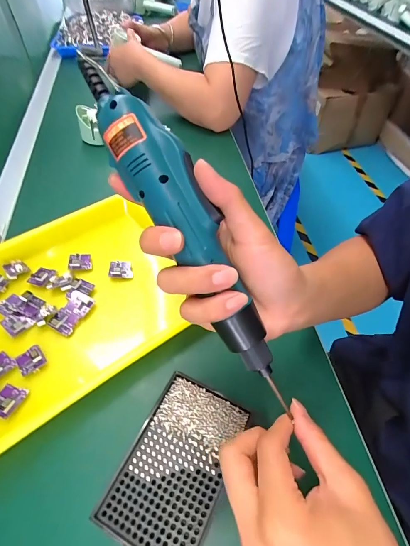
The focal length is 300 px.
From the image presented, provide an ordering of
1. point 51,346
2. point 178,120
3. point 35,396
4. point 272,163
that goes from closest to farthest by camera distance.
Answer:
point 35,396 → point 51,346 → point 178,120 → point 272,163

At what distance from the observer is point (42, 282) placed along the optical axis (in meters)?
0.386

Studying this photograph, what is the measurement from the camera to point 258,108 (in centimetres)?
73.0

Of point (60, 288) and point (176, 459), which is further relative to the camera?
point (60, 288)

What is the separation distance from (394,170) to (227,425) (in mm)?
1935

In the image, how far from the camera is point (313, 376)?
0.335 metres

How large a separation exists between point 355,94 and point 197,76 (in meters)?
1.520

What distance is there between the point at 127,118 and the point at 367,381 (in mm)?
415

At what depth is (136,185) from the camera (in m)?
0.197

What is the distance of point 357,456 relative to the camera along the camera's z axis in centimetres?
28.0

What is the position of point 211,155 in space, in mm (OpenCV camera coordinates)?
(15, -265, 695)

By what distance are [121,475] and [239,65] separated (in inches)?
25.54

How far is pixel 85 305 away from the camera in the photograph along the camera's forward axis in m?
0.364

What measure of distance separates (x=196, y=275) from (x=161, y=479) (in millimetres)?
193

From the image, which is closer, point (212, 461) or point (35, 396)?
point (212, 461)

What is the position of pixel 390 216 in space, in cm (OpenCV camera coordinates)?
(19.3, -5.8, 31.5)

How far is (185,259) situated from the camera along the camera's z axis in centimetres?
19.7

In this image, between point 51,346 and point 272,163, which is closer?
point 51,346

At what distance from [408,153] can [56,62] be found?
71.20 inches

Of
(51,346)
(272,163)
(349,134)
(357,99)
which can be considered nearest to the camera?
(51,346)

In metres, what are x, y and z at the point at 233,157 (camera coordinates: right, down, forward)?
(0.066, -0.263, 0.699)

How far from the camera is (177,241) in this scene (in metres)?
0.185

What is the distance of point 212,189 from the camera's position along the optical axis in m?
0.192
